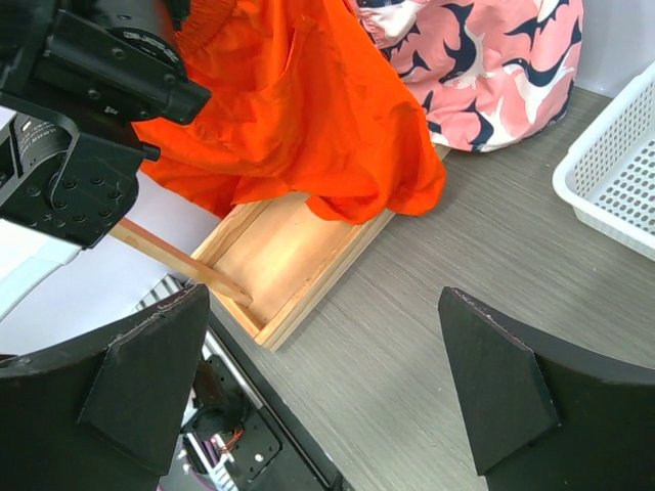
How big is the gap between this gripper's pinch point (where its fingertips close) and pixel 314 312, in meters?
0.519

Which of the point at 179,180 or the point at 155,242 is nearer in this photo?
the point at 155,242

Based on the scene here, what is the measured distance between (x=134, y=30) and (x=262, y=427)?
0.554 metres

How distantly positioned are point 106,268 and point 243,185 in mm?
296

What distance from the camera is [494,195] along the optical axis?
2.075ft

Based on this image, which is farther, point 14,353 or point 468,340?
point 14,353

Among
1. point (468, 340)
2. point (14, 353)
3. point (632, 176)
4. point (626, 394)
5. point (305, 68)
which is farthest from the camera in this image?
point (14, 353)

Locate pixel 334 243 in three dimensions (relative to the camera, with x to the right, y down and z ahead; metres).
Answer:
(0.009, -0.002, 0.692)

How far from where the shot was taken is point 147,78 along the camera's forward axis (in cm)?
20.8

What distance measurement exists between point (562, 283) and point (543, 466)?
544 mm

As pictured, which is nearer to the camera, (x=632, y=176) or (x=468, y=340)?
(x=468, y=340)

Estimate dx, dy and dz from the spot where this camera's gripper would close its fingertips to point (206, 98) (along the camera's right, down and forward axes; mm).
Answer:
(-70, -105, 87)

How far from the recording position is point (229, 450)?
1.971 ft

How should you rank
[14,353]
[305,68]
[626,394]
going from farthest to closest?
1. [14,353]
2. [305,68]
3. [626,394]

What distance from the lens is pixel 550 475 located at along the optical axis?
3.06 inches

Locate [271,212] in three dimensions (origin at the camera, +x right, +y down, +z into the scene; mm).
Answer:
(-110, -63, 771)

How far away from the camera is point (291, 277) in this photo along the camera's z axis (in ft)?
2.281

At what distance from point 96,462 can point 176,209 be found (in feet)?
2.307

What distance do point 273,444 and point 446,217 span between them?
43.6 cm

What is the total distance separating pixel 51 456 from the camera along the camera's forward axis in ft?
0.223

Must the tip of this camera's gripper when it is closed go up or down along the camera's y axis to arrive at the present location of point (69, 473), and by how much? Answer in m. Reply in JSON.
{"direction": "down", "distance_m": 0.024}

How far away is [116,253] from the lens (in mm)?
701

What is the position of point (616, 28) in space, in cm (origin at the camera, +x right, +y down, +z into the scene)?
(40.2, -30.3, 55.5)

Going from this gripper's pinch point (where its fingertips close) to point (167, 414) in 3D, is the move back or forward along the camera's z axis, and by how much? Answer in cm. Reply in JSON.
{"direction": "back", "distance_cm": 3.7}

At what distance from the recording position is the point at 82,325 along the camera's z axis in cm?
73.8

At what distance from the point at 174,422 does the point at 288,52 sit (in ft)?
1.113

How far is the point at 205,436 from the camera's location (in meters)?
0.532
